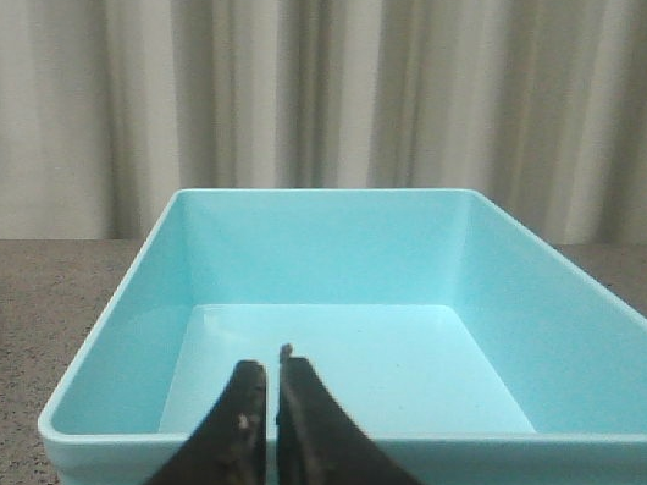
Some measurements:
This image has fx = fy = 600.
The blue box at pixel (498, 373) sits on which side of the fingers, left or right?
Right
How far must the jaws travel forward to reach the level of the blue box (m)?
0.249 m
